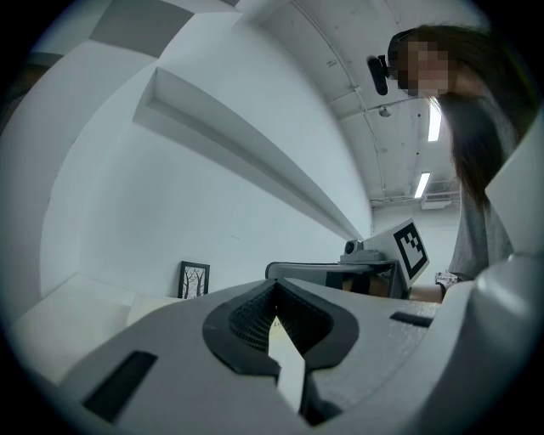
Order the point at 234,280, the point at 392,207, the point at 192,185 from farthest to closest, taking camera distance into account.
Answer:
the point at 392,207
the point at 234,280
the point at 192,185

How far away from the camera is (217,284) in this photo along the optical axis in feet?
1.597

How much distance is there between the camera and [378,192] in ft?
11.387

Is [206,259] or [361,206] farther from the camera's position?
[361,206]

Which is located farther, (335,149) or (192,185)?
(335,149)

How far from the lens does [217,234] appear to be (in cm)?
51.7

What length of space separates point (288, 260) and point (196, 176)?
71.8cm

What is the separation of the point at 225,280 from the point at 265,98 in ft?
3.060

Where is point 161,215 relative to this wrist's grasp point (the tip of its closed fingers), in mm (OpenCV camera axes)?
(-405, -58, 259)

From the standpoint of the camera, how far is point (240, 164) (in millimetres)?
620

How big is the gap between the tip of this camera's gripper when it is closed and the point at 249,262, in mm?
553

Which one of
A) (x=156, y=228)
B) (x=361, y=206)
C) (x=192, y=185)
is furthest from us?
(x=361, y=206)

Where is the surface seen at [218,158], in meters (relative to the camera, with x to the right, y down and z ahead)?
(-0.252, -0.269, 0.536)

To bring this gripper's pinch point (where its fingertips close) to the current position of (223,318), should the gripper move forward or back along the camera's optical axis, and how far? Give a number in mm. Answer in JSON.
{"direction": "back", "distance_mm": 59}

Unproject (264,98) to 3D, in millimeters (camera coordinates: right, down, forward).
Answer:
(-46, -625, 538)

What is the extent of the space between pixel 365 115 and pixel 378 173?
1.927 metres

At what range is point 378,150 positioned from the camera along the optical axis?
2.269 meters

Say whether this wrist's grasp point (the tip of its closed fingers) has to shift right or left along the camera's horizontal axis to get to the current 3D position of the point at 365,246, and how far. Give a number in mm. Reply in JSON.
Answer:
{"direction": "right", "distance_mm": 118}

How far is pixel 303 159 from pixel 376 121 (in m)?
2.435

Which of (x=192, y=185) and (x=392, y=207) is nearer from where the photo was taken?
(x=192, y=185)

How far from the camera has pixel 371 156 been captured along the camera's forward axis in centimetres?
236.1

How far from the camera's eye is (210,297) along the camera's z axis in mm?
68

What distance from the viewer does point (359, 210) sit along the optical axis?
2.076 m

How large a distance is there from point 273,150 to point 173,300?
2.328ft

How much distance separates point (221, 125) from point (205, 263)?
0.608m

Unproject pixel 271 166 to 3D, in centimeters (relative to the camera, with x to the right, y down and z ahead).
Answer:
(-1.2, -30.4, 75.2)

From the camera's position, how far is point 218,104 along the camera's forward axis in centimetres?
38.1
